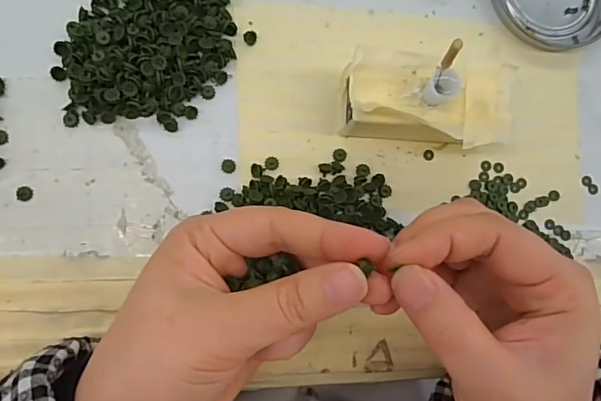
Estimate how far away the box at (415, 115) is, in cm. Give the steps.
Edge pixels: (345, 88), (510, 107)
Physical size ≈ 8.5 cm
Size in pixels = √((510 − 345)² + (107 − 88)²) = 166 px
Focal length ≈ 460 px
Distance = focal length × physical size ÷ size in pixels = 460 × 8.5 ÷ 166 = 23.6 cm
